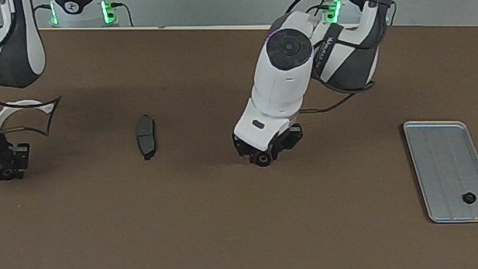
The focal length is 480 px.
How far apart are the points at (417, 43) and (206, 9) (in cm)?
103.0
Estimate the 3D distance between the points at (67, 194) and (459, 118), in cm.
87.3
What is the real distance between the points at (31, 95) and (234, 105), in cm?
47.2
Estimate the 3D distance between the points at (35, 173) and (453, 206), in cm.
85.3
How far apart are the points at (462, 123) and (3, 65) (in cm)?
94.3
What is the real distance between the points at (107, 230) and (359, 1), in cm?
89.5
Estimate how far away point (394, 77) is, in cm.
115.1
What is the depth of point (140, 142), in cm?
102.7
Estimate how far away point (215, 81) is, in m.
1.140
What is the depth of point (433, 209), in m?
0.946
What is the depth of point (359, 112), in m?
1.099
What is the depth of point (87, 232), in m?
0.912
